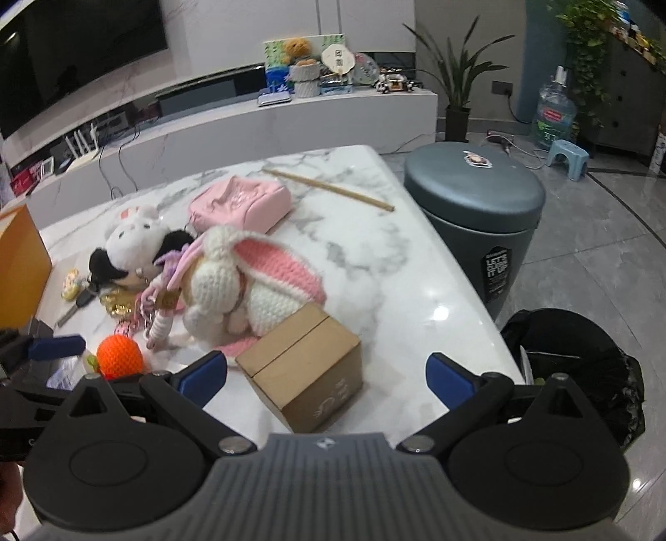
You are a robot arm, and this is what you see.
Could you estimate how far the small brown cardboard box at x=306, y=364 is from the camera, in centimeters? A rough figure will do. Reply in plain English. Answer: Somewhere near 16cm.
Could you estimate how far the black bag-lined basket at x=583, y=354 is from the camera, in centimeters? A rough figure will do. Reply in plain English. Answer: Somewhere near 29cm.
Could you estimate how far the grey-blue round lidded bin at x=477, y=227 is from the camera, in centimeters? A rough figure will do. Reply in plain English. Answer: Somewhere near 39cm.
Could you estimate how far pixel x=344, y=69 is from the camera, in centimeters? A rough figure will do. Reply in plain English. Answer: Somewhere near 120cm.
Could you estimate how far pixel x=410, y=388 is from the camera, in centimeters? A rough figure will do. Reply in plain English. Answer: Somewhere near 20cm.
